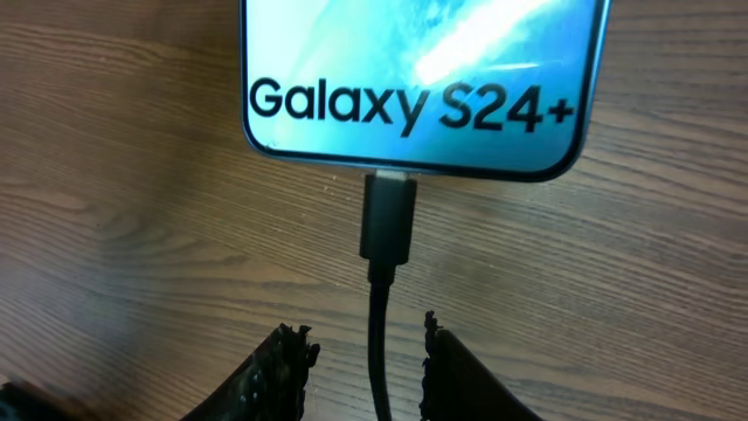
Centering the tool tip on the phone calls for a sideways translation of 14 mm to the right.
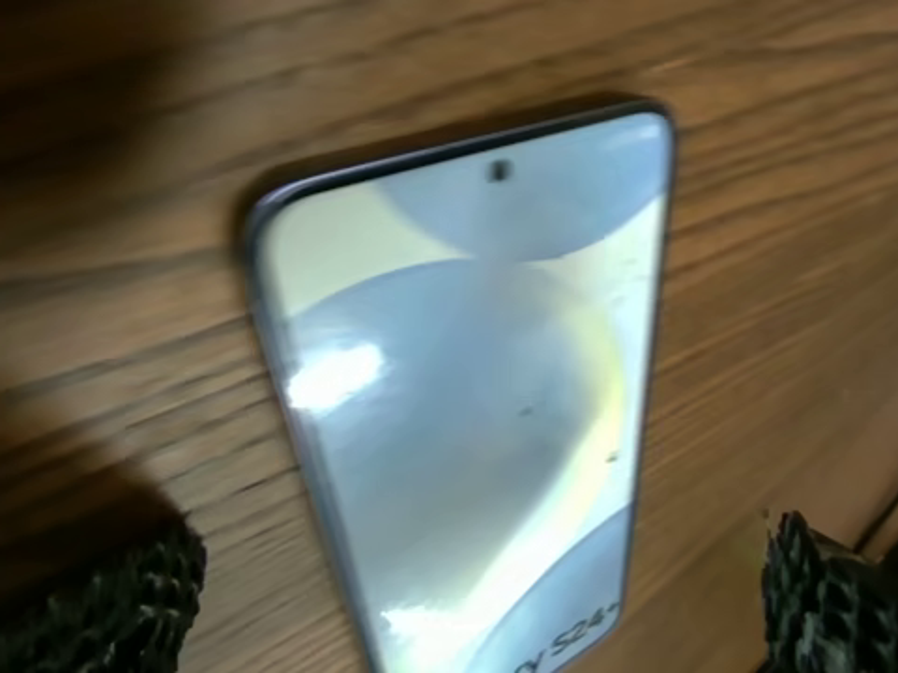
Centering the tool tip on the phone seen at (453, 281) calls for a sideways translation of 4 mm to the left.
